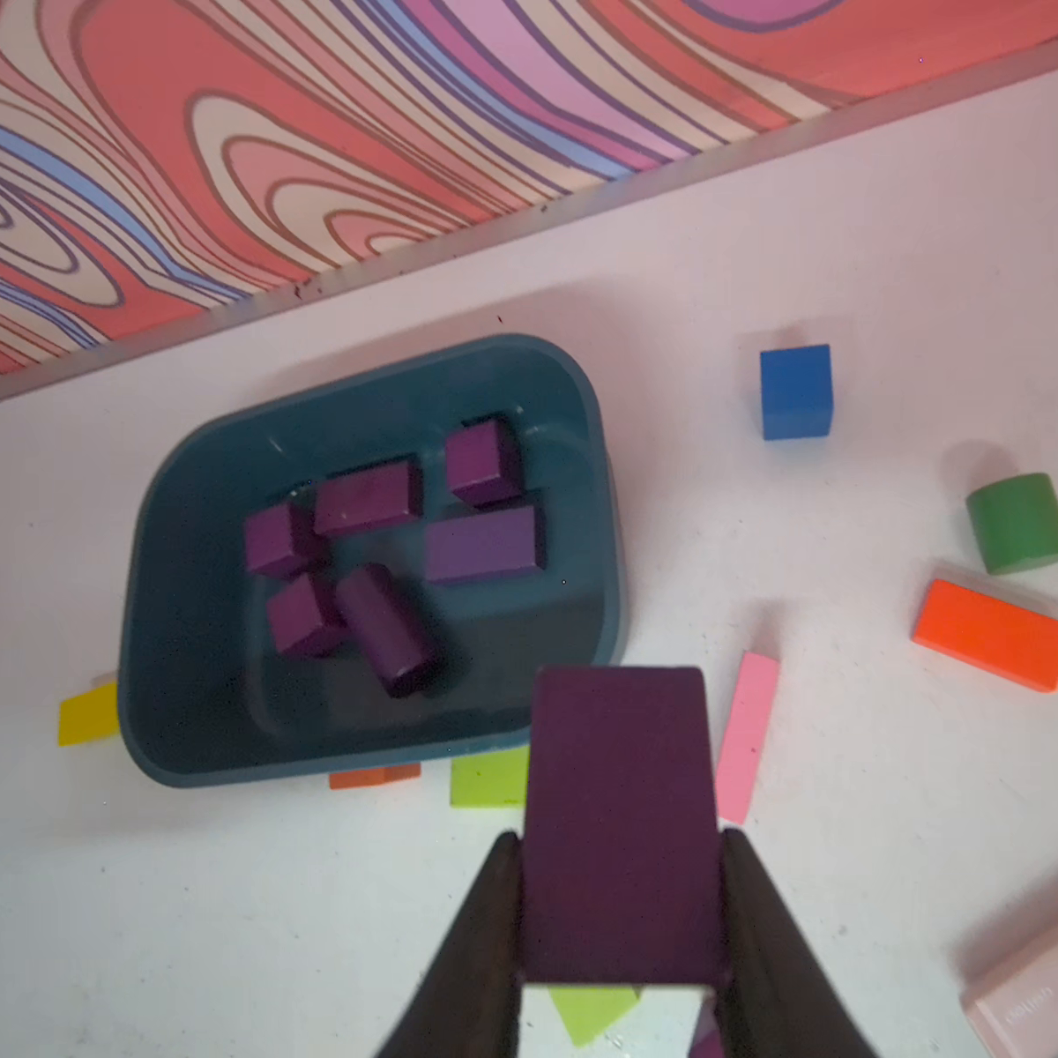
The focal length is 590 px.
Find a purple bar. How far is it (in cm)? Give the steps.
Pixel: (620, 817)
Opposite edges: (525, 824), (717, 826)
Size in pixels = sqrt((717 - 525)^2 + (826 - 824)^2) = 192 px
Real size ≈ 2.9 cm
Depth = focal length * real size / size in pixels = 590 * 2.9 / 192 = 8.9 cm
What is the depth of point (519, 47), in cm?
30.7
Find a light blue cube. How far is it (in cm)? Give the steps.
Pixel: (796, 372)
Opposite edges: (761, 394), (831, 390)
Size in pixels = sqrt((831 - 761)^2 + (394 - 390)^2) = 70 px
Real size ≈ 3.0 cm
Depth = focal length * real size / size in pixels = 590 * 3.0 / 70 = 25.3 cm
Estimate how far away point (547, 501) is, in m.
0.312
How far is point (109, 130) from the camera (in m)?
0.328
